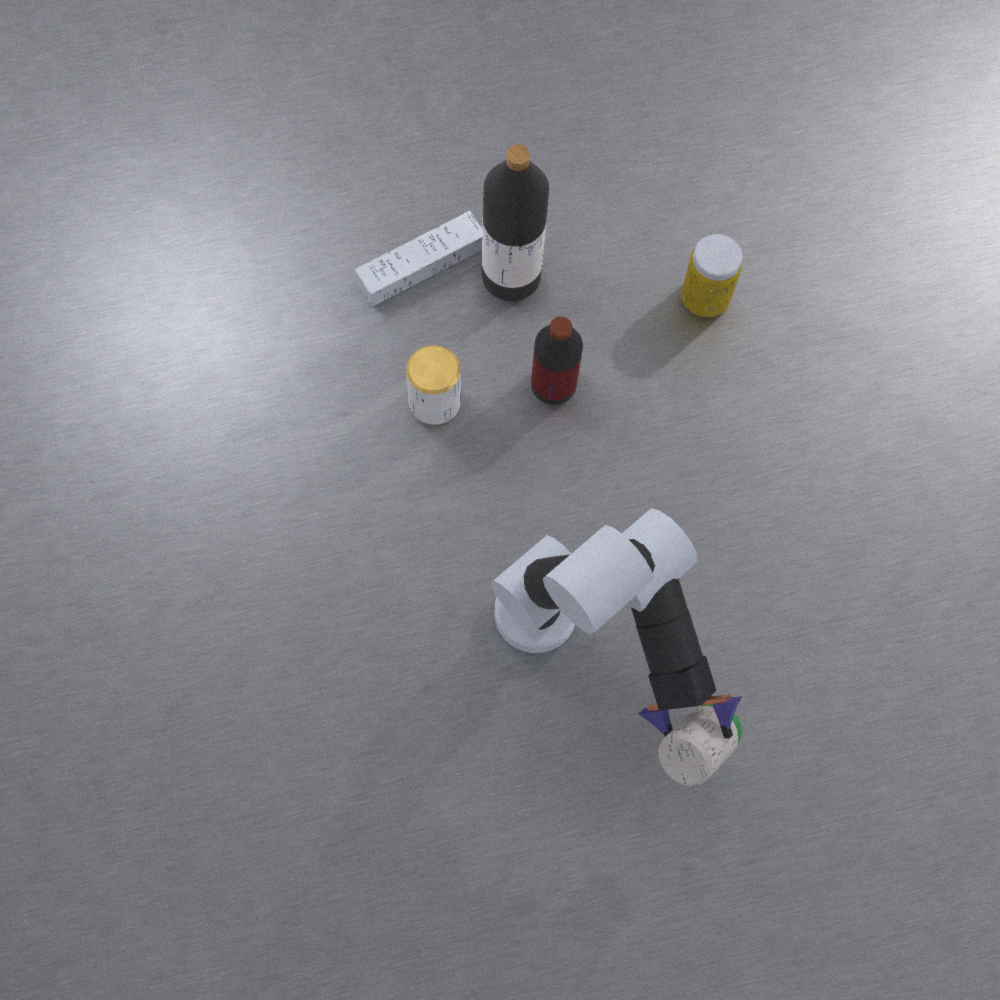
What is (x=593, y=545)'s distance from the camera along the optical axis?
1.699 meters

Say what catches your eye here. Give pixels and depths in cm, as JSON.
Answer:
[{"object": "bottle", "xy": [514, 226], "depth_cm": 203.6}]

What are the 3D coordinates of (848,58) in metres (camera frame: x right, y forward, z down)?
(0.550, 2.399, -0.696)

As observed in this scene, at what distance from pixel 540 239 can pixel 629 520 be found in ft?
1.339

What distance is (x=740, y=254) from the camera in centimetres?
212.6

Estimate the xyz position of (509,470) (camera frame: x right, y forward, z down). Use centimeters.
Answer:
(1.3, 213.3, -4.1)

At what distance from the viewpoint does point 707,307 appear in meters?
2.193

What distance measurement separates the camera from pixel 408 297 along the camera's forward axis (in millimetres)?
2228

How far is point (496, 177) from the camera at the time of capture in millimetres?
1998

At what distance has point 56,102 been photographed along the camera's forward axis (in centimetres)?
233.6

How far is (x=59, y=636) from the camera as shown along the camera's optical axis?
2.032 m

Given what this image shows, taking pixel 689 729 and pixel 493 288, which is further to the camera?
pixel 493 288

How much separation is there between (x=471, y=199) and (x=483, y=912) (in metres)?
1.042

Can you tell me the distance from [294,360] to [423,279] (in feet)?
0.742

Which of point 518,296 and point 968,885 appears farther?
point 518,296

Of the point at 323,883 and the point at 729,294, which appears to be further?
the point at 729,294

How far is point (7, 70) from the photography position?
2.356m

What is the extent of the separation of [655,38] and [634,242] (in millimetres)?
373
